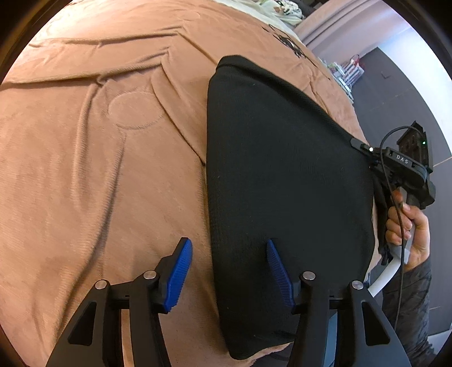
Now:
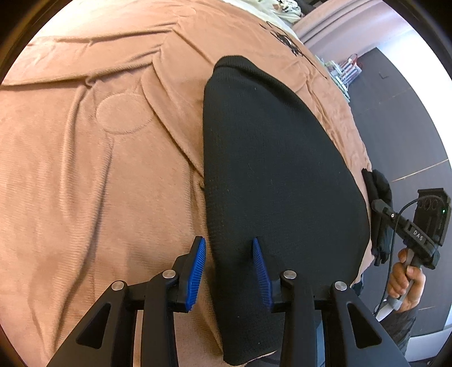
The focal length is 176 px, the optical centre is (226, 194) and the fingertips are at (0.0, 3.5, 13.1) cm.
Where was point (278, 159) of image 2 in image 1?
[284, 154]
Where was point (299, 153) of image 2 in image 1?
[304, 150]
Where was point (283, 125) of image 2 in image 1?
[289, 123]
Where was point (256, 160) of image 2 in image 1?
[263, 155]
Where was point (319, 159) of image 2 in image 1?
[324, 155]
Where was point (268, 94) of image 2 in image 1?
[274, 94]
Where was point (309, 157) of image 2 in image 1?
[314, 154]
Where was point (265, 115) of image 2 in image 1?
[271, 112]
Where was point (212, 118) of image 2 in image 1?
[216, 115]
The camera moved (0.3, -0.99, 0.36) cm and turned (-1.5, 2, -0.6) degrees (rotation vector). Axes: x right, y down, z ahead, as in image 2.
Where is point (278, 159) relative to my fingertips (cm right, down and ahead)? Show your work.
Same point in image 1: (284, 154)
Lens distortion: small
Without the rotation = (284, 154) rotated by (1.5, -2, 0.6) degrees = (278, 150)
Shift in y = 150 − 159 = -9 px, too small to triangulate
Depth ≈ 16.3 cm
Right of the camera ≈ 5.1 cm
Down from the camera ≈ -3.4 cm
From the fingertips = (right, down, depth) − fingertips = (5.1, -3.4, 16.3) − (0.0, 3.5, 13.1) = (5.1, -6.9, 3.2) cm
Between the fingers? no
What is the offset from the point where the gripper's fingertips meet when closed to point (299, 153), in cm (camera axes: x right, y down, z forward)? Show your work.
Same point in image 1: (304, 150)
Lens distortion: small
Without the rotation = (304, 150) rotated by (1.5, -2, 0.6) degrees = (298, 147)
Shift in y = 147 − 153 = -6 px, too small to triangulate
Depth ≈ 18.3 cm
Right of the camera ≈ 8.2 cm
Down from the camera ≈ -4.6 cm
From the fingertips = (right, down, depth) − fingertips = (8.2, -4.6, 18.3) − (0.0, 3.5, 13.1) = (8.2, -8.1, 5.2) cm
Between the fingers? no
